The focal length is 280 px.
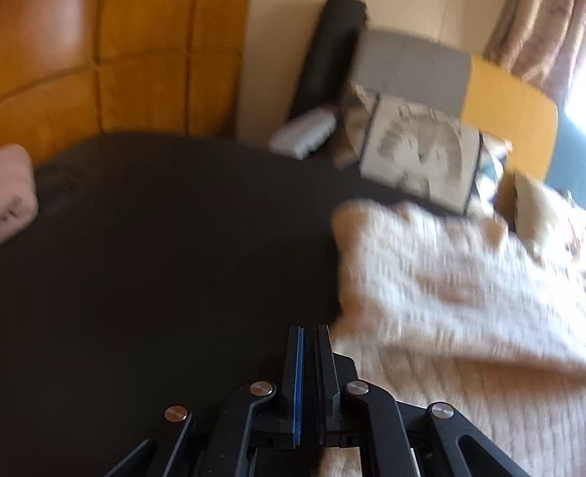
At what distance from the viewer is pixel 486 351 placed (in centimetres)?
12.6

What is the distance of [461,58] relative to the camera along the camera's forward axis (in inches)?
24.60

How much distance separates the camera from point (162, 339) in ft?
0.529

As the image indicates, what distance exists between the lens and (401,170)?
69.1 centimetres

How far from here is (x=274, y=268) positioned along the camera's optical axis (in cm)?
22.8

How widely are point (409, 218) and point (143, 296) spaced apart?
0.755 ft

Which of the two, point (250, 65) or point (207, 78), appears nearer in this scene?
point (207, 78)

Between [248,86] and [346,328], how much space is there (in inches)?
50.70

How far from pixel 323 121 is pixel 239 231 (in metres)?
0.532

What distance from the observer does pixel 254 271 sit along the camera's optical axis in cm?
22.3

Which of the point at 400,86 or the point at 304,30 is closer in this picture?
the point at 400,86

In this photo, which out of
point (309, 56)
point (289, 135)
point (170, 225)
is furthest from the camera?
point (309, 56)

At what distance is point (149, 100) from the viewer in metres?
0.700

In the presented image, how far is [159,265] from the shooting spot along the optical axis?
21.5 cm

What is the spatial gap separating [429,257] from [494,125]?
2.621 feet

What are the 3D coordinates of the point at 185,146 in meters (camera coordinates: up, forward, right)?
(0.157, 0.421, -0.180)

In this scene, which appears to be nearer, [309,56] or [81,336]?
[81,336]

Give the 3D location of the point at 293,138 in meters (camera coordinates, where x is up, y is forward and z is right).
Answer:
(0.203, 0.531, -0.001)

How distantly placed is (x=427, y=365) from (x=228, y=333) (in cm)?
12.9

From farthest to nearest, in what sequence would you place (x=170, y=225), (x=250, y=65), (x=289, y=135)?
(x=250, y=65) → (x=289, y=135) → (x=170, y=225)

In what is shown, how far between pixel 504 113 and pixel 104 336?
105.4cm

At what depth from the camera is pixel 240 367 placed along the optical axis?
0.155 m

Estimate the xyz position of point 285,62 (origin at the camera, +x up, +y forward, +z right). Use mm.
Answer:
(773, 1031, -40)
